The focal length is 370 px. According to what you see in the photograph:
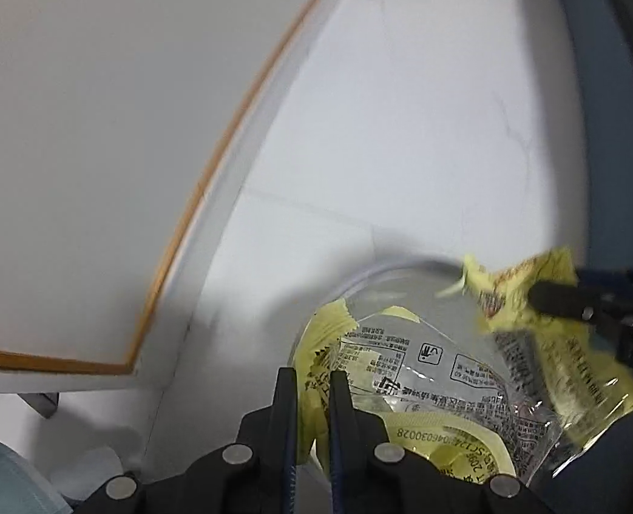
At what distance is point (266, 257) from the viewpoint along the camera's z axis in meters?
0.47

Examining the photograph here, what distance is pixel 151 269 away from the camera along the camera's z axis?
368 mm

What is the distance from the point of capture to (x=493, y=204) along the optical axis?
1.538 feet

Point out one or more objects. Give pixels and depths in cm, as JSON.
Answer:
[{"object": "white wardrobe door", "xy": [36, 89], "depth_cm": 16.3}]

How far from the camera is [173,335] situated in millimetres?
422

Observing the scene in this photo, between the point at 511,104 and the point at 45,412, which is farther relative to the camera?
the point at 511,104

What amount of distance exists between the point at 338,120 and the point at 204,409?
0.43 meters

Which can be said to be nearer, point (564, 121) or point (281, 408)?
point (281, 408)

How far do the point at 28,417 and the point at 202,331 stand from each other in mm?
353

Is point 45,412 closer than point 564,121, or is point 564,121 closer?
point 45,412

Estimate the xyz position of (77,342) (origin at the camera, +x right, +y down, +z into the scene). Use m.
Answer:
(-0.215, 0.073, 0.281)

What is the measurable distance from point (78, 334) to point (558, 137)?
0.70 meters

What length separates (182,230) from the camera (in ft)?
1.30

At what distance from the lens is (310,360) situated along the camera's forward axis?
0.456 feet

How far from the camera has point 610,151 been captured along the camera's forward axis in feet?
1.36

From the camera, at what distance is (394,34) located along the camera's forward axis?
56.8 cm

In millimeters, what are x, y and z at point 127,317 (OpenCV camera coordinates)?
(-195, 60, 347)

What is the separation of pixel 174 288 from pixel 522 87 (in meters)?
0.63
